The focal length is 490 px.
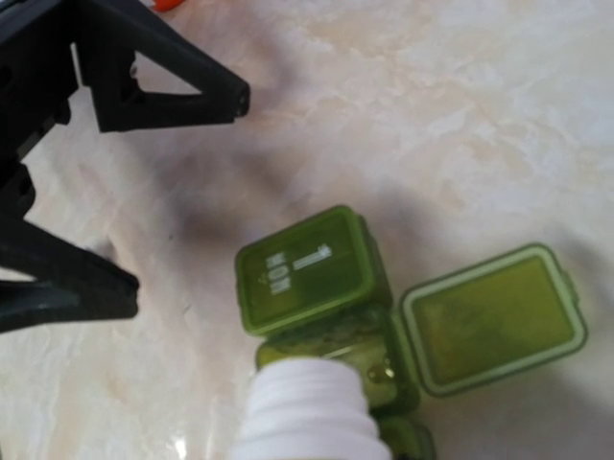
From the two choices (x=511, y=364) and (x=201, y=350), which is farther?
(x=201, y=350)

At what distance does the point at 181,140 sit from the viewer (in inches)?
9.13

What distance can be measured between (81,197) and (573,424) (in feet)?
0.832

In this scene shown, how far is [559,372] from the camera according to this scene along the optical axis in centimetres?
11.2

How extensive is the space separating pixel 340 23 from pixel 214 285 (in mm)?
127

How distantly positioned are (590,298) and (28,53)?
0.194 meters

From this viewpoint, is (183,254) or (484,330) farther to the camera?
(183,254)

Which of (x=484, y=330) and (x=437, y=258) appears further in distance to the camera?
(x=437, y=258)

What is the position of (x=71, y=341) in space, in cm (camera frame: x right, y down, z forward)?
(-10.8, 5.2, 21.4)

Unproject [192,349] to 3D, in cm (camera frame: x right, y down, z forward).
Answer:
(-4.0, 4.4, 17.5)

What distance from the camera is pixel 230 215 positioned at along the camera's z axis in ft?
0.635

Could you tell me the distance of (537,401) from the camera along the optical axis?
112 mm

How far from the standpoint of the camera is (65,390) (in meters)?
0.202

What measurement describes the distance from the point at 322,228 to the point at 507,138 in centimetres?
6.6

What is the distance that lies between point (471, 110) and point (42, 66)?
0.156 metres

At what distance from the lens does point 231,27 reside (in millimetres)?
254

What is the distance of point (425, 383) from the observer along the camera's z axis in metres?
0.110

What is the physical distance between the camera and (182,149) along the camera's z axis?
0.228 meters

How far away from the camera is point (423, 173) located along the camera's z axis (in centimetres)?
15.7

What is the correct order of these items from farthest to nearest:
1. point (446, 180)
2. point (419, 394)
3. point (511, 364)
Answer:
point (446, 180) > point (419, 394) > point (511, 364)

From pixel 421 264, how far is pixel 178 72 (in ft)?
0.382

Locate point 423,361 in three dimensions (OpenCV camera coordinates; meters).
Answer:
(0.029, 0.031, 0.113)

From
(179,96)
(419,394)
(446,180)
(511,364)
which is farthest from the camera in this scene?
(179,96)
